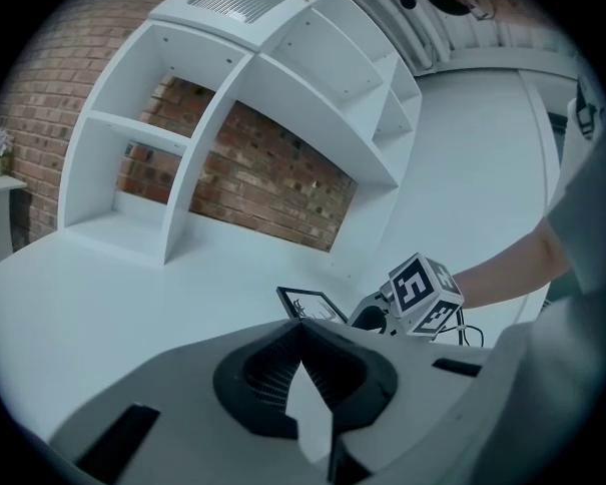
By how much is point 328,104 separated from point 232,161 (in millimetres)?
398

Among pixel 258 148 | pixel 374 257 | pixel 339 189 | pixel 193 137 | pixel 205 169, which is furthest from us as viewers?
pixel 339 189

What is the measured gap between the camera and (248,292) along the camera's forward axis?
0.319 meters

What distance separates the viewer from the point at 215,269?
34.7cm

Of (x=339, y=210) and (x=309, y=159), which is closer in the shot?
(x=309, y=159)

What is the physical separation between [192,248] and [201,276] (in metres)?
0.148

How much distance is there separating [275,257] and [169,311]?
489mm

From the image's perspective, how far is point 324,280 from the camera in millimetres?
611

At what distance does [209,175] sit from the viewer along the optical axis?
0.496 meters

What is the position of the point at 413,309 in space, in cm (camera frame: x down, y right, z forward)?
(7.5, 12.4, 14.2)

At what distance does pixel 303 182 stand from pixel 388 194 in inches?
16.45

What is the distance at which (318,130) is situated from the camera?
47.3 cm

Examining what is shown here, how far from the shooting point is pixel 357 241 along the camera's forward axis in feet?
2.456

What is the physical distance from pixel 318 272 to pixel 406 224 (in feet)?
1.485

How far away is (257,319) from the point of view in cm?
25.2

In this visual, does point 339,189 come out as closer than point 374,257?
No

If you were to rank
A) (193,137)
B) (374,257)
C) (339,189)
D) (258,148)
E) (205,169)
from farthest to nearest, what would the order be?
1. (339,189)
2. (374,257)
3. (258,148)
4. (205,169)
5. (193,137)

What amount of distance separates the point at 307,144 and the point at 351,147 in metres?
0.255

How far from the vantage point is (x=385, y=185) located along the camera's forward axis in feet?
2.220

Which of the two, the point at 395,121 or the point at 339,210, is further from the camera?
the point at 339,210

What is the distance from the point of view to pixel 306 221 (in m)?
0.813

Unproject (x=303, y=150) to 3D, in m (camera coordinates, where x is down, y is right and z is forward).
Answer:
(-0.438, 0.000, 0.661)

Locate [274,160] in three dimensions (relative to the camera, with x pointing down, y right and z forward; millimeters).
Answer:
(-357, -122, 612)
